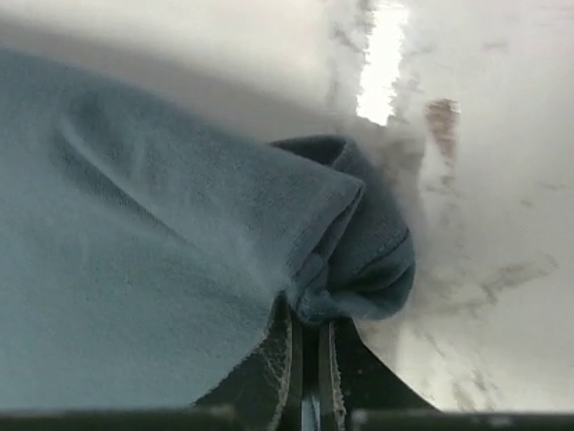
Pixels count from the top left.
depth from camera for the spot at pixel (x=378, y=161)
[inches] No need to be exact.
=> Depth: 5 in.
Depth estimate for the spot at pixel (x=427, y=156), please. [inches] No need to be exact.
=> Approximately 5 in.
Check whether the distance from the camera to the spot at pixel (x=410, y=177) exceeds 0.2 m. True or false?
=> false
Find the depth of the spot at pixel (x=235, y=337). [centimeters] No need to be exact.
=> Close to 16 cm.
